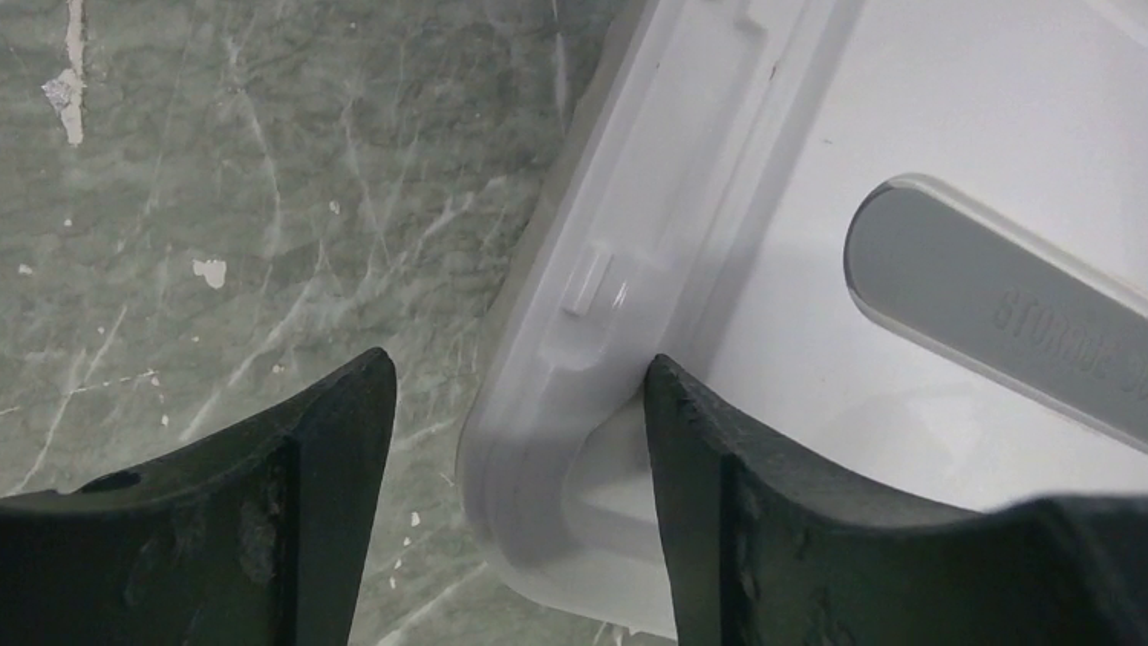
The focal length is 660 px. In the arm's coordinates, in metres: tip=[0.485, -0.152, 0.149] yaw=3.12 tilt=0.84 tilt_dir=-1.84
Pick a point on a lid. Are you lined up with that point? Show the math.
Lid: at (940, 55)
Going straight down, the gripper lands at: (517, 360)
Gap right in the image ≈ 0.099 m
Gap up in the image ≈ 0.072 m
Image right, in the arm's axes = (cos(yaw), sin(yaw)) = (cos(3.12), sin(3.12)) = (-1.000, 0.022)
Image up, in the arm's axes = (-sin(yaw), cos(yaw)) = (-0.022, -1.000)
Move = gap right · image right + gap up · image up = 0.099 · (-1.000, 0.022) + 0.072 · (-0.022, -1.000) = (-0.101, -0.070) m
New position = tip + move = (0.485, -0.152) + (-0.101, -0.070) = (0.384, -0.222) m
Length of the move = √((-0.101)² + (-0.070)²) = 0.123 m
Lined up (within 0.02 m)? 0.123 ≥ 0.02, so no
